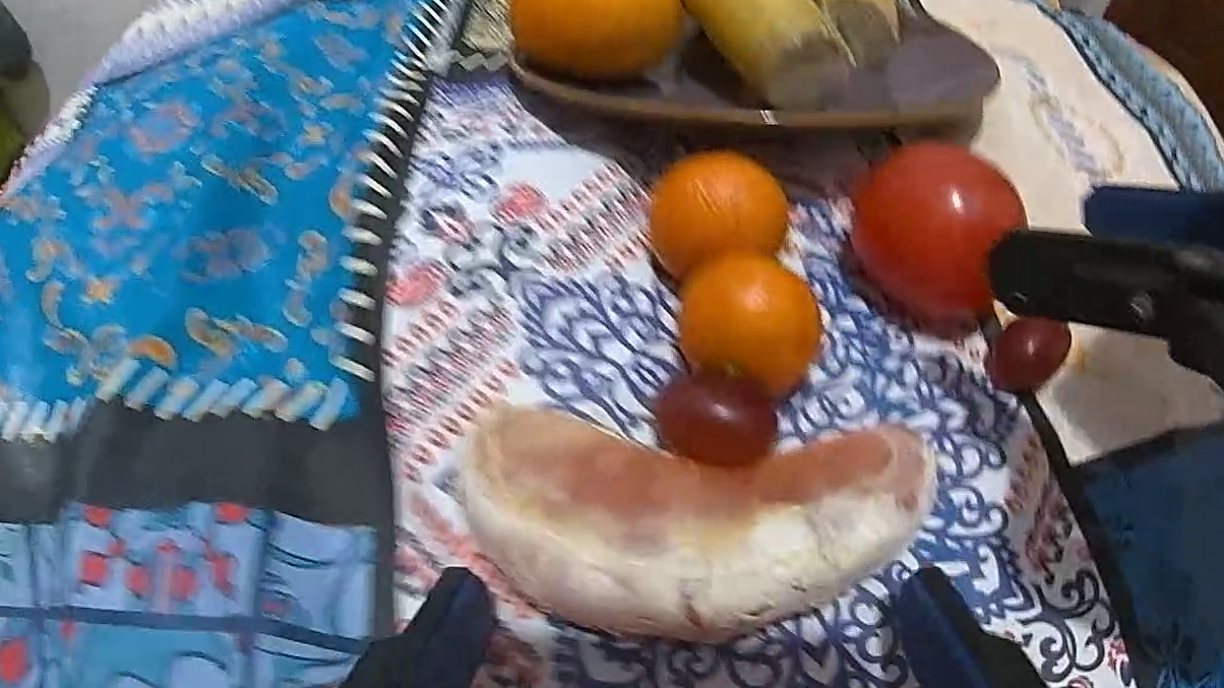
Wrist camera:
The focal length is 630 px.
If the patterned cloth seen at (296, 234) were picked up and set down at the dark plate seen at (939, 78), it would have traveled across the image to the right.
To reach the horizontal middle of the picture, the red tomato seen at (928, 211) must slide left.
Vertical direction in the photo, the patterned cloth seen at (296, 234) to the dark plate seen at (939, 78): up.
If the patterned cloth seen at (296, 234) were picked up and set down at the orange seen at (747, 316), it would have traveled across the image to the right.
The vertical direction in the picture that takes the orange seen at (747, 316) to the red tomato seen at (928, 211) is up.
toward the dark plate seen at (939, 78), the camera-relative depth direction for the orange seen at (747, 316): farther
